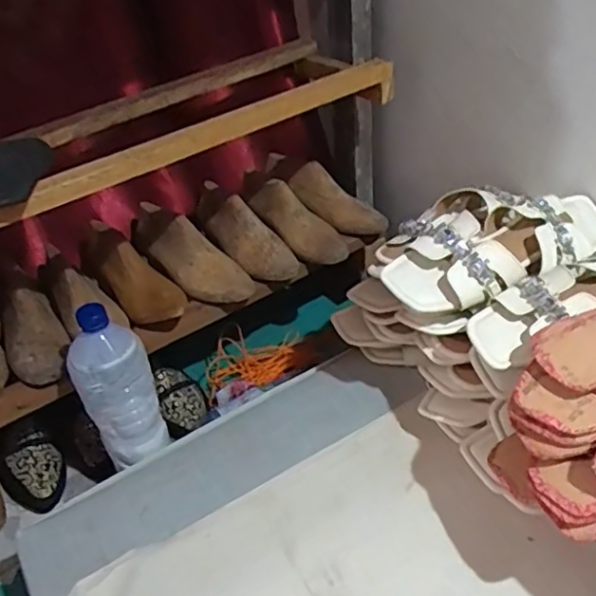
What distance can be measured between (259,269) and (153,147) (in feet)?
0.889

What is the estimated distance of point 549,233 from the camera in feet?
2.132

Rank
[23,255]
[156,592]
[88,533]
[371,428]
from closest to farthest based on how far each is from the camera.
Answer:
1. [156,592]
2. [88,533]
3. [371,428]
4. [23,255]

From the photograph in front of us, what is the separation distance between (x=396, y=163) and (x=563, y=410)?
24.75 inches

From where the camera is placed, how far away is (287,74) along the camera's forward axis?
3.128 feet

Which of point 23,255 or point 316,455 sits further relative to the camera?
point 23,255

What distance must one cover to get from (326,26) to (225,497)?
70.4cm

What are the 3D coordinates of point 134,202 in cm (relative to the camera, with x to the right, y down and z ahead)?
(-26.3, -15.3, 99.4)

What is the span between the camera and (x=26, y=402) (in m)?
0.744

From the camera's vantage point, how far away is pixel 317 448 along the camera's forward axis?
27.86 inches

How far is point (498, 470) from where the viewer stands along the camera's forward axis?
536mm

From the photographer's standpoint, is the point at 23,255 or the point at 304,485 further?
the point at 23,255

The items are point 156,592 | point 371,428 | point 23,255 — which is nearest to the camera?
point 156,592

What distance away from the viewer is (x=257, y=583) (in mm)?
581

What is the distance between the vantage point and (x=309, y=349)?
1008mm

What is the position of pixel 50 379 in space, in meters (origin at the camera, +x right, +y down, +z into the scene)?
(-0.301, 0.099, 0.751)

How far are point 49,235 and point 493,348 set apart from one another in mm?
790

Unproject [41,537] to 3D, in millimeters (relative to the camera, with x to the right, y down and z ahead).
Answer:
(-265, 248, 639)

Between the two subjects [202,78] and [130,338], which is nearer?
[130,338]

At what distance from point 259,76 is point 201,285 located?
333 mm

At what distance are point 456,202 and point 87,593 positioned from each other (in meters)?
0.596

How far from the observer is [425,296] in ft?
2.057

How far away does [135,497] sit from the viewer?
0.672 m
